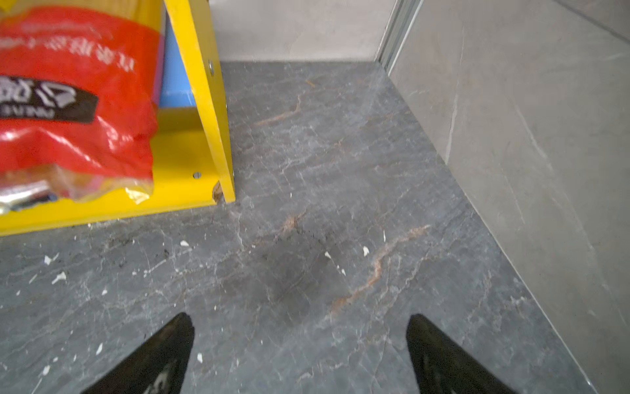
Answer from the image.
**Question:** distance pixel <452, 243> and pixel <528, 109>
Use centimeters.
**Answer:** Somewhere around 19.5 centimeters.

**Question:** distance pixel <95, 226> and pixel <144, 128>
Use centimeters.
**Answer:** Somewhere around 20.2 centimeters.

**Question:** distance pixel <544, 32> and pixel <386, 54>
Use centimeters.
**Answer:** Somewhere around 28.1 centimeters.

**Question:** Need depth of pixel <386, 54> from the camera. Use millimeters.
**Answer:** Approximately 502 millimeters.

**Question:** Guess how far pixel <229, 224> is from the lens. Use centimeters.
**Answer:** I'd estimate 26.1 centimeters.

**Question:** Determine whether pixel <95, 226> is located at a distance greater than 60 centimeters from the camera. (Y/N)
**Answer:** N

